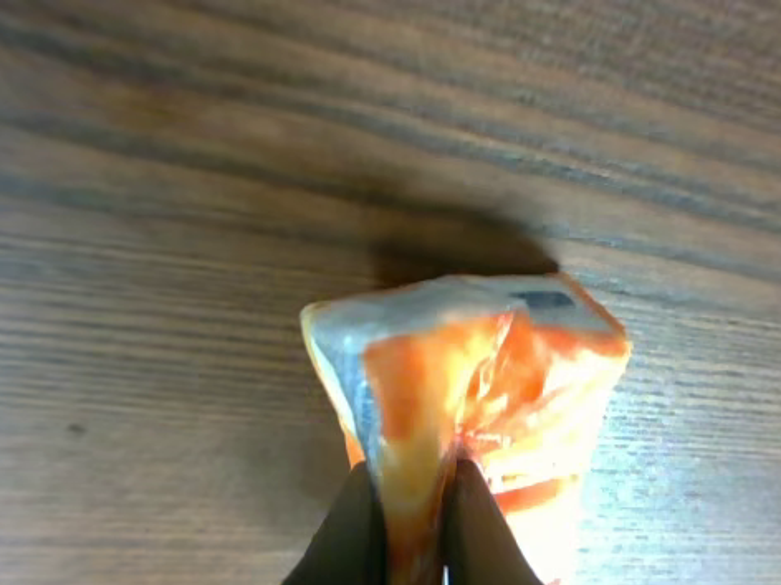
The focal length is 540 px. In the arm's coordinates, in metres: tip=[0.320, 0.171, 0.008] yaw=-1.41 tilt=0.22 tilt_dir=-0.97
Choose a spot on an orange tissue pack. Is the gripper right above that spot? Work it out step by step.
Orange tissue pack: pixel (470, 364)
Where the gripper would land: (404, 492)
Error right in the picture ~ 0.009 m
Error up in the picture ~ 0.027 m
Picture right, in the arm's axes = (cos(yaw), sin(yaw)) = (cos(-1.41), sin(-1.41)) = (0.160, -0.987)
Picture up, in the arm's axes = (-sin(yaw), cos(yaw)) = (0.987, 0.160)
Move = error right * picture right + error up * picture up = 0.009 * (0.160, -0.987) + 0.027 * (0.987, 0.160) = (0.028, -0.005) m
Target = tip + move = (0.320, 0.171) + (0.028, -0.005) = (0.348, 0.166) m
Length of the move = sqrt(0.028**2 + (-0.005)**2) = 0.028 m
Lined up (within 0.02 m)? 0.028 >= 0.02, so no
